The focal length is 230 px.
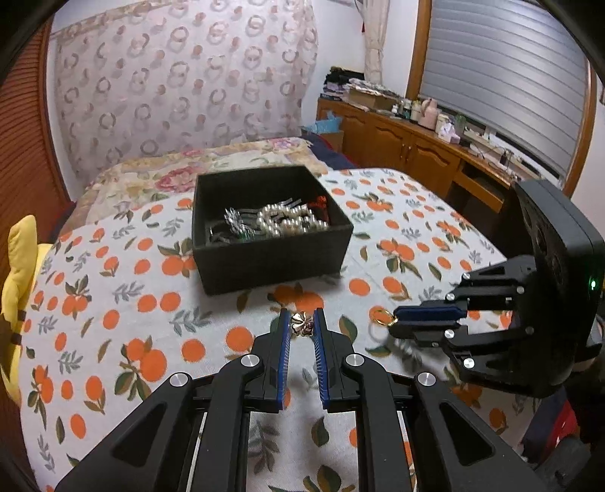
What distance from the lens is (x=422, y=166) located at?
126.2 centimetres

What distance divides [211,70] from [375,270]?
203.6cm

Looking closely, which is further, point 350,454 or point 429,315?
point 429,315

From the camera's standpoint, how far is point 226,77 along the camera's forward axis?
1.421 meters

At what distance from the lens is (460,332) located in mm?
127

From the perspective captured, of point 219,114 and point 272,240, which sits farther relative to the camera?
point 219,114

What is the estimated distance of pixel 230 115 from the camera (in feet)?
5.505

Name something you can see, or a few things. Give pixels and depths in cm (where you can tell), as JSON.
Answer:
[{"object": "yellow soft toy", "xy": [19, 273]}, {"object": "flowered bed", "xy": [175, 182], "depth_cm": 90.8}, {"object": "pearl strand", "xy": [291, 221]}, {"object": "wooden cabinet", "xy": [405, 147], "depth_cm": 132.6}, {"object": "black open box", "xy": [265, 261], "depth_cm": 18.2}, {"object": "cloth", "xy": [151, 322], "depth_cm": 16.2}]

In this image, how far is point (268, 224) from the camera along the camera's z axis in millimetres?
234

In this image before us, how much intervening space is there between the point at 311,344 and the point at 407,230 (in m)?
0.212

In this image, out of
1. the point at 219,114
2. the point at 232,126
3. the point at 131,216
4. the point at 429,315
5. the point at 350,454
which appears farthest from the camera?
the point at 232,126

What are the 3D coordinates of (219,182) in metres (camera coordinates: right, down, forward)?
(-0.094, -0.086, 0.243)

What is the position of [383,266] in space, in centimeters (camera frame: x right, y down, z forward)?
(8.7, 1.0, 23.9)

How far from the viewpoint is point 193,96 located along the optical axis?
140.6 cm

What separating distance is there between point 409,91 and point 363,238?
2.010m

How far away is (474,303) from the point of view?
14.6cm

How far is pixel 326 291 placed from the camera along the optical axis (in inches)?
8.22

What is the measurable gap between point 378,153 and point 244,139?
3.924 feet
